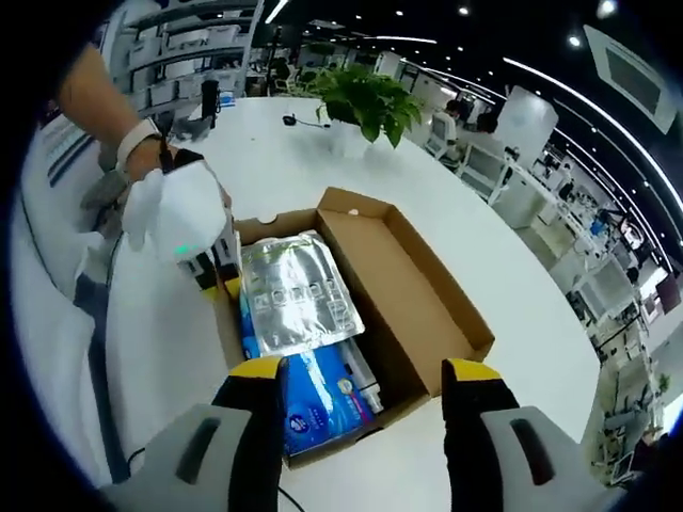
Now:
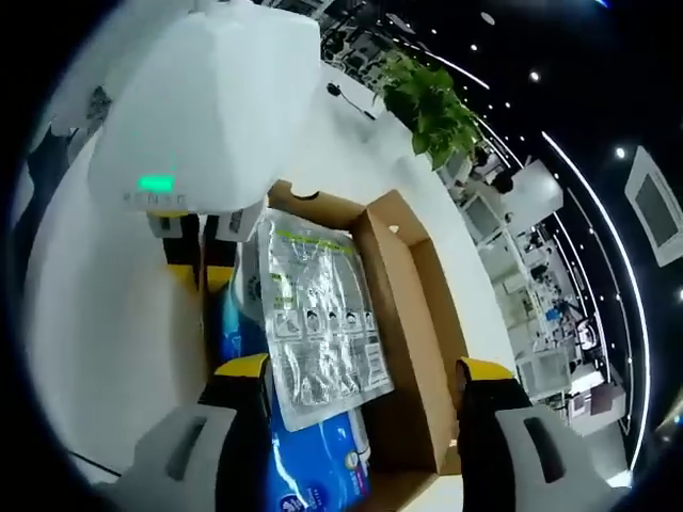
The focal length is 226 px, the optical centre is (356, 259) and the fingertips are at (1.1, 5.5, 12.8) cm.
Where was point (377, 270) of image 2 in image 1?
[335, 246]
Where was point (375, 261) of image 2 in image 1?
[334, 243]
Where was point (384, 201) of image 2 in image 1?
[327, 198]
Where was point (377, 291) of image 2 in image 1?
[339, 261]
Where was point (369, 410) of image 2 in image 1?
[369, 350]
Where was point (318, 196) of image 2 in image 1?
[278, 217]
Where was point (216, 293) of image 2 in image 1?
[235, 295]
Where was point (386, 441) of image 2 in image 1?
[387, 374]
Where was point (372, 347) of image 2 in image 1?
[336, 302]
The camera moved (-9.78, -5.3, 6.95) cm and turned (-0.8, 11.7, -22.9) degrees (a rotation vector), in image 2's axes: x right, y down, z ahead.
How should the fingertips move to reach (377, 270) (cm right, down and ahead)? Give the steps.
Match in image 1: (335, 246)
Lens distortion: small
Without the rotation = (335, 246) rotated by (0.8, -11.7, 22.9) degrees = (296, 226)
Parallax in x = 296 - 377 = -81 px
Pixels from centre = 296 - 356 = -60 px
Depth = (focal length · move right - pixels from centre · move ahead) / parallax = (226 · (-9.78) - (-60) · 6.95) / (-81) = (-2210.28 - (-417)) / (-81) = -1793.28 / (-81) = 22.1 cm
Right of the camera = (x - centre x) · depth / focal length = (377 - 356) · 22.1 / 226 = 2.1 cm
Down from the camera = (y - centre y) · depth / focal length = (270 - 259) · 22.1 / 226 = 1.1 cm
From the fingertips = (right, down, depth) - fingertips = (2.1, 1.1, 22.1) - (1.1, 5.5, 12.8) = (1.0, -4.4, 9.3) cm
If I closed now, would that point be between the fingertips? no
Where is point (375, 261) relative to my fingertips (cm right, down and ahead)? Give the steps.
Match in image 1: (334, 243)
Lens distortion: small
Without the rotation = (334, 243) rotated by (0.8, -11.7, 22.9) degrees = (296, 222)
Parallax in x = 296 - 375 = -79 px
Pixels from centre = 296 - 356 = -60 px
Depth = (focal length · move right - pixels from centre · move ahead) / parallax = (226 · (-9.78) - (-60) · 6.95) / (-79) = (-2210.28 - (-417)) / (-79) = -1793.28 / (-79) = 22.7 cm
Right of the camera = (x - centre x) · depth / focal length = (375 - 356) · 22.7 / 226 = 1.9 cm
Down from the camera = (y - centre y) · depth / focal length = (261 - 259) · 22.7 / 226 = 0.2 cm
From the fingertips = (right, down, depth) - fingertips = (1.9, 0.2, 22.7) - (1.1, 5.5, 12.8) = (0.8, -5.3, 9.9) cm
If I closed now, would that point be between the fingertips? no
